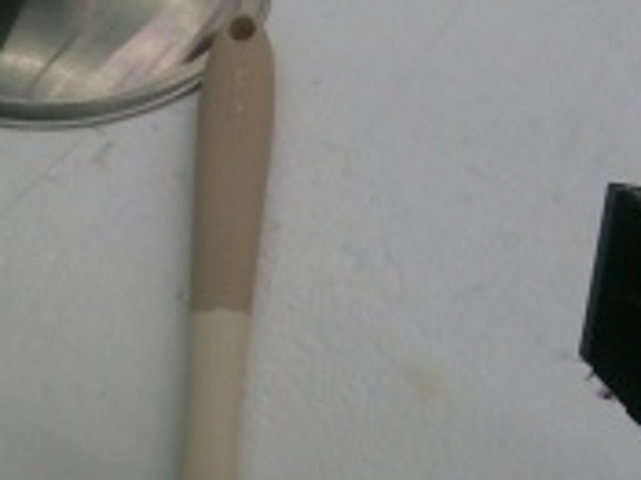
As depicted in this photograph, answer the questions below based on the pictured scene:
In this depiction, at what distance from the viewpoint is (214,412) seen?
0.192 m

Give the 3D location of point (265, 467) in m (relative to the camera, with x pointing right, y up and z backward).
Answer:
(-0.013, -0.052, -0.188)

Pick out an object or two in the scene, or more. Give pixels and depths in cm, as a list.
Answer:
- spatula handle (225, 291): 21.1 cm

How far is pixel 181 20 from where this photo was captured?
0.906 feet

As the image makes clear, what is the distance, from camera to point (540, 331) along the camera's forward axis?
0.217 metres

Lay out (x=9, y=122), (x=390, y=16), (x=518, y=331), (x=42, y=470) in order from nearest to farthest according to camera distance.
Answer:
1. (x=42, y=470)
2. (x=518, y=331)
3. (x=9, y=122)
4. (x=390, y=16)

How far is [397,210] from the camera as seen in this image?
0.778 feet

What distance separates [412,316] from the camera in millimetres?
216

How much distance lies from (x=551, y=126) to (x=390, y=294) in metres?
0.084

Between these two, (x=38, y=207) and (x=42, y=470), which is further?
(x=38, y=207)

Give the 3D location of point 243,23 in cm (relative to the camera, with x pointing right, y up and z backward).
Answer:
(-2.6, 7.3, -26.7)

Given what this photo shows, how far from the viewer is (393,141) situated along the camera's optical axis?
0.832 feet

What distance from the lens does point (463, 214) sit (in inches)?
9.38

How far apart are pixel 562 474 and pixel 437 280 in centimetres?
5.6

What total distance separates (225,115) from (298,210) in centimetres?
3.8

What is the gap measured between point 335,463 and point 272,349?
1.28 inches

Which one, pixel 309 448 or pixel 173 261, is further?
pixel 173 261

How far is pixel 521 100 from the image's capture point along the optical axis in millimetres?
268
